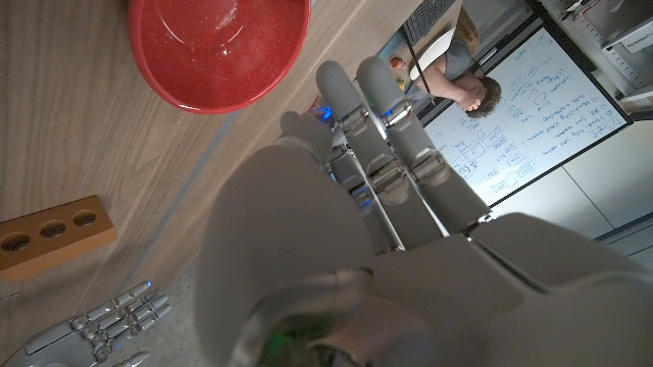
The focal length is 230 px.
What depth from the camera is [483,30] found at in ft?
5.682

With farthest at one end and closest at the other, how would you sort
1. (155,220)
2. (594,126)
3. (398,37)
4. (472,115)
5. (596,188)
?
(596,188) > (594,126) > (472,115) > (398,37) > (155,220)

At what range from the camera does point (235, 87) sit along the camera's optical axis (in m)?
0.270

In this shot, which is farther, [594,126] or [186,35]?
[594,126]

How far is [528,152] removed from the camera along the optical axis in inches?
63.53

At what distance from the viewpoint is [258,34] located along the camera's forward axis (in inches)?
10.13

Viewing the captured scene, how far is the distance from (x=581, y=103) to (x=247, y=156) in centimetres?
211.0

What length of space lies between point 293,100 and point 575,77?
6.611ft

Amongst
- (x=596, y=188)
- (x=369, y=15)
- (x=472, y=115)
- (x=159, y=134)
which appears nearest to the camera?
(x=159, y=134)

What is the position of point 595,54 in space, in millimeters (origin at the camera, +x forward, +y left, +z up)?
(1447, -1712, 825)

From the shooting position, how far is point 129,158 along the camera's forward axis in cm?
30.1

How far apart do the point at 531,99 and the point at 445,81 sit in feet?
3.008

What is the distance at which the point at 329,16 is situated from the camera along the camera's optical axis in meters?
0.329

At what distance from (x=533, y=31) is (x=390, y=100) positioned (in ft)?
7.143

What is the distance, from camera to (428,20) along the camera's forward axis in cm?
71.4

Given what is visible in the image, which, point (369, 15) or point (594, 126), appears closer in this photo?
point (369, 15)

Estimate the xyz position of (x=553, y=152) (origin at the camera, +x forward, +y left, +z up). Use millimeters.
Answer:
(1560, -1559, 269)

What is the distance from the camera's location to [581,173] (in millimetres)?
1729

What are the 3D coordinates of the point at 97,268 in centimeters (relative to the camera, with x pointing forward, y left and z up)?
(47.3, 48.2, -14.2)

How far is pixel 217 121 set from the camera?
13.97 inches

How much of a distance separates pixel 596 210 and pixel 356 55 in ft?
7.846

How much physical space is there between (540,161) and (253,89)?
6.786 feet

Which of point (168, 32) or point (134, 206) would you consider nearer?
point (168, 32)
